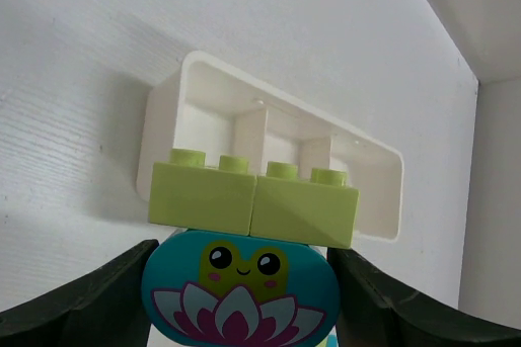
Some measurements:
Is the measured width of the green brick at (199, 196) below 0.89 centimetres?
[A] Yes
[B] No
B
vertically in the picture, does the green brick at (199, 196) go down or up to reach the white tray at (210, 107)?
[A] down
[B] up
B
The green brick at (199, 196) is fixed. To meet it, should the white tray at (210, 107) go farther from the camera or closer to the camera? Choose one of those two.
[A] farther
[B] closer
B
